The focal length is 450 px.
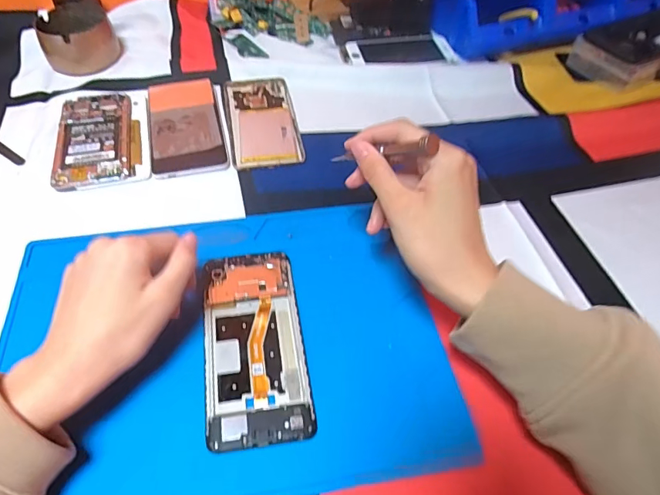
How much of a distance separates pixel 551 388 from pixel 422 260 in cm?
10.0

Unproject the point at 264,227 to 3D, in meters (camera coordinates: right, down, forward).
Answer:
(-0.060, -0.018, 0.396)

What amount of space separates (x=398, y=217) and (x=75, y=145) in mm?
350

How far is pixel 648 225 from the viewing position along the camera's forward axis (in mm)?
413

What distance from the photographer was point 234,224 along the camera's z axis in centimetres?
39.8

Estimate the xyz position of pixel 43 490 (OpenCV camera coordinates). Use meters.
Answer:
(-0.160, 0.136, 0.240)

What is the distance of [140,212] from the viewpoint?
1.338 ft

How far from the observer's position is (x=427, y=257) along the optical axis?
0.279 metres

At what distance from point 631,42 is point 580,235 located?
300mm

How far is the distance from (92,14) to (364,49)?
35.4 cm

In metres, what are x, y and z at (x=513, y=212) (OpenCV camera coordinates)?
(0.170, -0.033, 0.426)

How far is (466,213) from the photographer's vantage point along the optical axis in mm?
280

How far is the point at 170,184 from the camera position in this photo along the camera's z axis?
0.424 m

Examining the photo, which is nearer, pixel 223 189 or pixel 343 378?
pixel 343 378

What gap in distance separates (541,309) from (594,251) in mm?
175

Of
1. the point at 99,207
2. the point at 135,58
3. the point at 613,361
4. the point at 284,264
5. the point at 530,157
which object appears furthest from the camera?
the point at 135,58

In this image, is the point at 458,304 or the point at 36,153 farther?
the point at 36,153

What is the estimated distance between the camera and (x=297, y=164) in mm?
451

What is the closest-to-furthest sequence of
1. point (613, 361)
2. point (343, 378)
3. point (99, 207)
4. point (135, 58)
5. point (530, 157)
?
point (613, 361), point (343, 378), point (99, 207), point (530, 157), point (135, 58)

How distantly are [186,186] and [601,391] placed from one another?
0.361 metres

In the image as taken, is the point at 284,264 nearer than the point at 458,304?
No

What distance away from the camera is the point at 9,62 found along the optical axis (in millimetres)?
535

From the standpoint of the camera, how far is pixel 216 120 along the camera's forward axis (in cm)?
47.7
